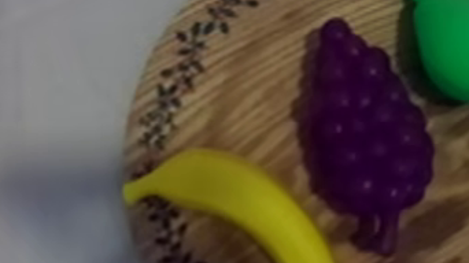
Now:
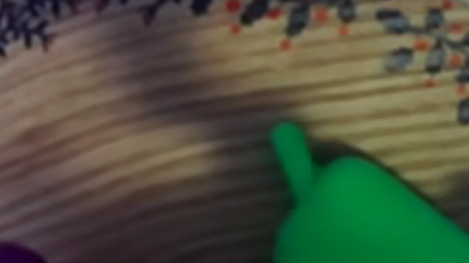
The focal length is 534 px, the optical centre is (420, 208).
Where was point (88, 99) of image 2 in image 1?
[309, 4]
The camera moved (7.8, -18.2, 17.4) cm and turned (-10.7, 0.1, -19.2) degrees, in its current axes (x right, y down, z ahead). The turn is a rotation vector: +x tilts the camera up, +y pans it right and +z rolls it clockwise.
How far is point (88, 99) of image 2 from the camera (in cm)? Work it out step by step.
In image 1: (309, 4)
Lens distortion: too large to triangulate
Estimated depth ≈ 12.7 cm
